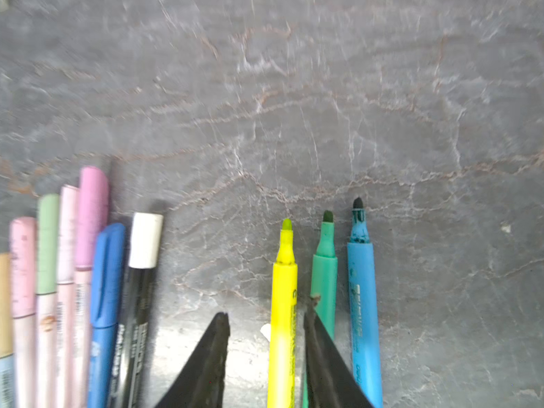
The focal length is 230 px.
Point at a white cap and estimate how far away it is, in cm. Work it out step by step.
Location: (148, 223)
Endpoints: (130, 239), (159, 242)
Size in the image = sqrt((159 - 130)^2 + (242 - 239)^2) = 29 px
Physical size: about 1.7 cm
Depth = focal length * physical size / size in the image = 230 * 1.7 / 29 = 13.5 cm
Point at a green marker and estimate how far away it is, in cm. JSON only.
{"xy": [325, 262], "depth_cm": 13.8}
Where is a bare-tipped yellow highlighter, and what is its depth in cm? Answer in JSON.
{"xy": [284, 285], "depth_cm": 13.7}
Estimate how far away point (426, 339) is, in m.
0.144
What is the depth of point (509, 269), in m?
0.147
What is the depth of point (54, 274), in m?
0.146
